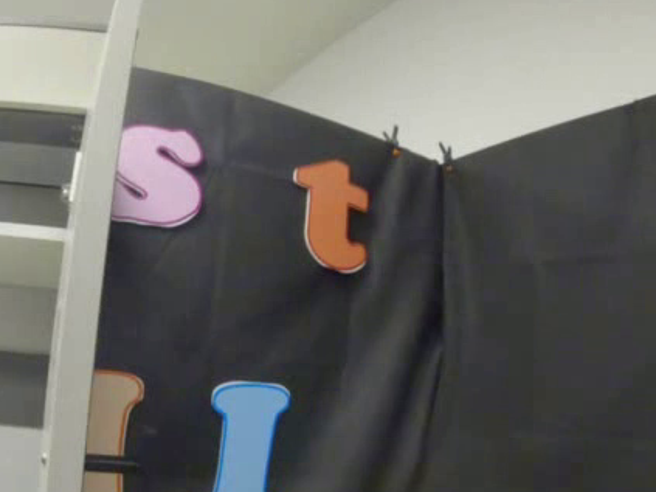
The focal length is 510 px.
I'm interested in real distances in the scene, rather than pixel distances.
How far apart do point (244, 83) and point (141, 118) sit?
1689 millimetres

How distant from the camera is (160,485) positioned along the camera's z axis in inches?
27.43

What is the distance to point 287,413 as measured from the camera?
85.1cm

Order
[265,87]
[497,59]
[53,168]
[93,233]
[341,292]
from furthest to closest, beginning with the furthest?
[265,87], [497,59], [341,292], [53,168], [93,233]

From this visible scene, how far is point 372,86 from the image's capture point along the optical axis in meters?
1.785

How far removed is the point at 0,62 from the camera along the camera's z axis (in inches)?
17.32

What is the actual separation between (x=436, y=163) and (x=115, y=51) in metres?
1.122

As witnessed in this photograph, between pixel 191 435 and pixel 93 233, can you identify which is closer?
pixel 93 233

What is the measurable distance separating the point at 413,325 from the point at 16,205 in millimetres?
794

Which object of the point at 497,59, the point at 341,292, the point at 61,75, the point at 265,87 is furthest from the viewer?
the point at 265,87

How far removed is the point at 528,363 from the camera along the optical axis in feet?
3.035

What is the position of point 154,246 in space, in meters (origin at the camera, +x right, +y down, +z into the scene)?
(-0.287, -0.004, 0.796)

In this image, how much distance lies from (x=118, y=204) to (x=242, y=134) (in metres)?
0.327

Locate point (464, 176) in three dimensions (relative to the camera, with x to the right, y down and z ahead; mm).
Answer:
(349, -206, 1214)

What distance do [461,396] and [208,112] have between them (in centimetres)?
82.6

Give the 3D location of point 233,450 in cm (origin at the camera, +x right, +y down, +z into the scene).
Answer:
(-15.0, 39.8, 77.8)

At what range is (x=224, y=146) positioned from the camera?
37.22 inches

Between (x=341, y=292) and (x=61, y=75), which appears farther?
(x=341, y=292)

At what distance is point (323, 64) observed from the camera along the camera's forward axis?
212.4cm

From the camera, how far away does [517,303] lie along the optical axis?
995 millimetres

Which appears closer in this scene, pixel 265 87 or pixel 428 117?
pixel 428 117

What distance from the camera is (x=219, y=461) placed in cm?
76.0

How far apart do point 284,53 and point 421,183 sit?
4.499 ft
